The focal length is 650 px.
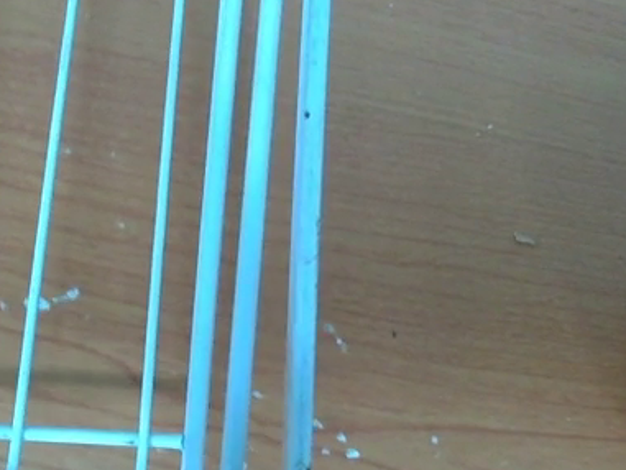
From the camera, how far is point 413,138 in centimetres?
19.8

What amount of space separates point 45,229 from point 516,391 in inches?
5.66

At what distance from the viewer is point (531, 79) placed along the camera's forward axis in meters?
0.207

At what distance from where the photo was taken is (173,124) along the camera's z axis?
0.620 ft

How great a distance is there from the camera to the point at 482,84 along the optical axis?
0.671 feet

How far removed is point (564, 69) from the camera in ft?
0.687

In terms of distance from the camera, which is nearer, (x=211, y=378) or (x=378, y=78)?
(x=211, y=378)

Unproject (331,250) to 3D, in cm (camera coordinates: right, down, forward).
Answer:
(0.5, 0.5, 18.9)

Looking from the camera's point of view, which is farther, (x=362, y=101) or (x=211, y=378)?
(x=362, y=101)

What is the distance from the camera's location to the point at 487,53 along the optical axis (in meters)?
0.207

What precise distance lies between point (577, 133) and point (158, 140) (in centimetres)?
12.8

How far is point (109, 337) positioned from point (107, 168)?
49 mm

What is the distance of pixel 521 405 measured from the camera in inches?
7.40

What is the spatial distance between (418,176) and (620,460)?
0.103 m

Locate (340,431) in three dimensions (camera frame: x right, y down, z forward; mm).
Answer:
(8, 56, 179)

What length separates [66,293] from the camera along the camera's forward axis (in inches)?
6.93

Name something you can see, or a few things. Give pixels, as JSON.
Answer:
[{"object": "dish rack", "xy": [304, 230]}]
